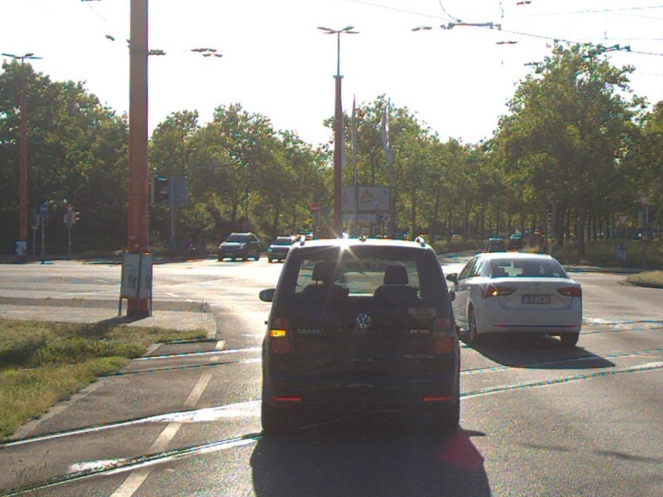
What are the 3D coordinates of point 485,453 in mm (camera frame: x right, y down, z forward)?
(1184, 1503, 8778)

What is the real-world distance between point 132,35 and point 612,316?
39.7 ft

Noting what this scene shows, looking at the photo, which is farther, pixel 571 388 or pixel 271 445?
pixel 571 388

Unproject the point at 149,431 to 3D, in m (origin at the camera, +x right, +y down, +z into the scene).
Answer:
(-1.55, 1.50, 10.06)

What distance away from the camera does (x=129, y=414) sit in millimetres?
11244

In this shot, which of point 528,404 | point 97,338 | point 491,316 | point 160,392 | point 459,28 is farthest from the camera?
point 459,28

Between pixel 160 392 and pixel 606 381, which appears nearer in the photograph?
pixel 160 392

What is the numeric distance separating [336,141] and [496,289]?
4707cm

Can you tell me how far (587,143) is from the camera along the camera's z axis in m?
73.4

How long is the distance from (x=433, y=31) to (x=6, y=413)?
13.0 metres

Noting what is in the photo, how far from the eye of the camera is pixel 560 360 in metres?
16.7

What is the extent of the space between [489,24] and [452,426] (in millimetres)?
12806

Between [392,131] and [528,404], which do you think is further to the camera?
[392,131]

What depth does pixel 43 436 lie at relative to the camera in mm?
9945

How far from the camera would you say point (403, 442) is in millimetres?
9410

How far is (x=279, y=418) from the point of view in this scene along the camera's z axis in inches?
370

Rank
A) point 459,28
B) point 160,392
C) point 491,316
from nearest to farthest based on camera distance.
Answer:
point 160,392 < point 491,316 < point 459,28

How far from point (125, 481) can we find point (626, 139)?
69.7 meters

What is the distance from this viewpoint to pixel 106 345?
55.0 ft

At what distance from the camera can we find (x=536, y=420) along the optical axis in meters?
10.9

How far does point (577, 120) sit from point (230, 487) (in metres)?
70.9

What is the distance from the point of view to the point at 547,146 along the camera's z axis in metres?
77.1

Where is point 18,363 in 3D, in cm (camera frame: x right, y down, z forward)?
(-409, 144, 1556)
